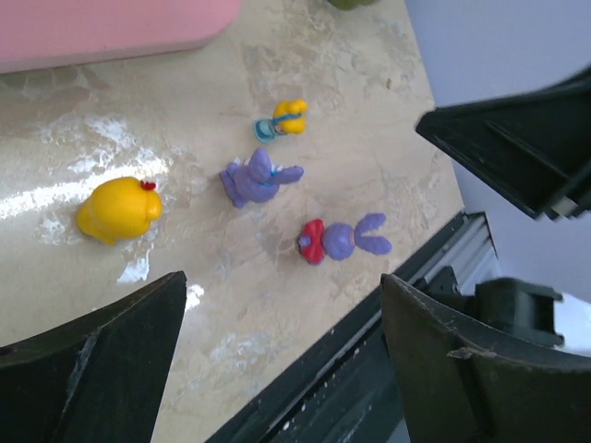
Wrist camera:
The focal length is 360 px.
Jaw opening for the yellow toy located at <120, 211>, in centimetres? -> That'd be about 3.5 centimetres.
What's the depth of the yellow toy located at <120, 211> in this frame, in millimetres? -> It's about 203 millimetres away.
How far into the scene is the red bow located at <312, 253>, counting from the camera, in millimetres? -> The red bow located at <312, 253> sits about 345 millimetres away.
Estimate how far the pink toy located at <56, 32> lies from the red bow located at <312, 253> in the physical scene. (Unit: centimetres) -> Estimated: 25.0 centimetres.
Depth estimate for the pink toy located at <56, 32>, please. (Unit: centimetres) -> Its depth is about 21.3 centimetres.
